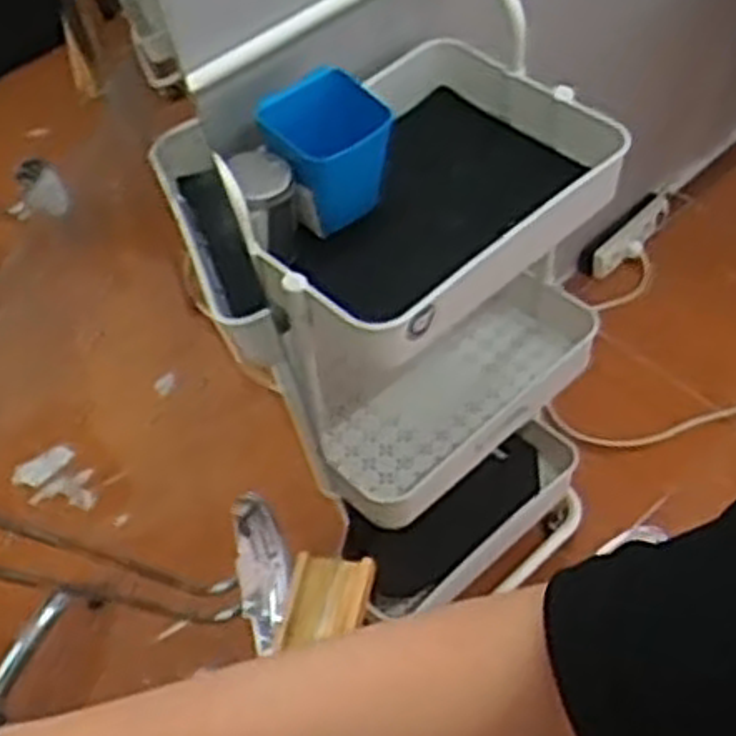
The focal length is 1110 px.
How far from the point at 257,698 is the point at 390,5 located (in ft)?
3.15

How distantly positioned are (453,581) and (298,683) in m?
1.21

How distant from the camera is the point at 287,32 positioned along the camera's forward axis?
3.876ft

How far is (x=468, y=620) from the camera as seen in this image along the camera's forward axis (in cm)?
45.7

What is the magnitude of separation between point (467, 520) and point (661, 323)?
0.68m

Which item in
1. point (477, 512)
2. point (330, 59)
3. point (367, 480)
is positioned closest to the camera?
point (330, 59)

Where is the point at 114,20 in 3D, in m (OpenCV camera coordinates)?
(-0.582, -0.796, 2.608)

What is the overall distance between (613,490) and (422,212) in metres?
0.81

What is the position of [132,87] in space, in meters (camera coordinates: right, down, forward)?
(-0.577, -0.687, 2.776)

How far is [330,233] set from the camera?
4.059 ft

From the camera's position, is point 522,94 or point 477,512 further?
point 477,512

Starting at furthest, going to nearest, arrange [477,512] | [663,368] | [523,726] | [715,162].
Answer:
[715,162]
[663,368]
[477,512]
[523,726]

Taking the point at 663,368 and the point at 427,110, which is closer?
the point at 427,110

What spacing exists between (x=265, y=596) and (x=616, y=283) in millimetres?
942

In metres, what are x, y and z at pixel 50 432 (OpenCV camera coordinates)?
(-0.710, 0.144, 2.500)

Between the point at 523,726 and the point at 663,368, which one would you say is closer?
the point at 523,726

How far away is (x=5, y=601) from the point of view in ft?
6.88

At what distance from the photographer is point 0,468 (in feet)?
7.89

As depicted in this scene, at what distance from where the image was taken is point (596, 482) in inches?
73.27

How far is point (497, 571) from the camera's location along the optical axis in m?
1.71

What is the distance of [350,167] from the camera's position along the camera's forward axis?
1.18 metres

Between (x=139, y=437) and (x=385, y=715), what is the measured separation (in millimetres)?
1993

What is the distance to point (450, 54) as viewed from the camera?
130.6 cm
